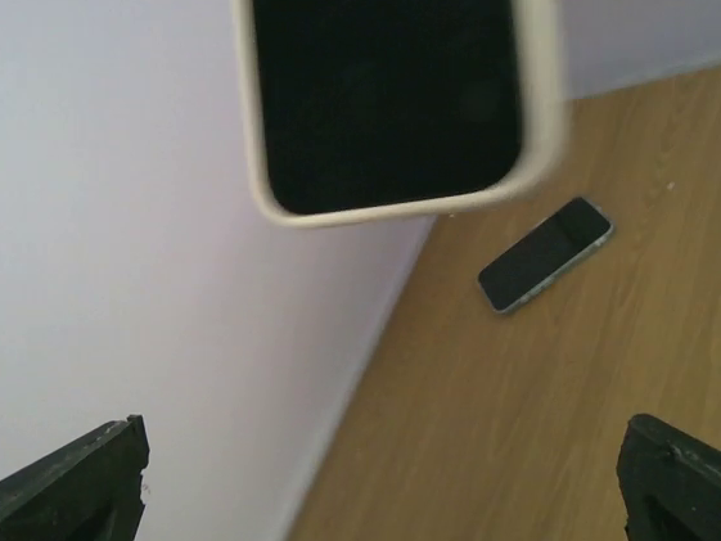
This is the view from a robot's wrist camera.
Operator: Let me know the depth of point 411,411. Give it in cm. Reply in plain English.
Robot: The depth of point 411,411 is 55.6 centimeters.
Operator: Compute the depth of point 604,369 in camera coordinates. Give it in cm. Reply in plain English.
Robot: In camera coordinates, point 604,369 has a depth of 42.6 centimeters.
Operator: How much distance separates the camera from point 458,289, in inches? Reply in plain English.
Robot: The camera is separated from point 458,289 by 23.9 inches.
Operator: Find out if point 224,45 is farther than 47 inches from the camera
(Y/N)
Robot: N
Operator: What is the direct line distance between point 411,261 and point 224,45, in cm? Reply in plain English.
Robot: The real-world distance between point 411,261 and point 224,45 is approximately 35.7 centimeters.
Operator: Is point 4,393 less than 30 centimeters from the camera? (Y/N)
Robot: N
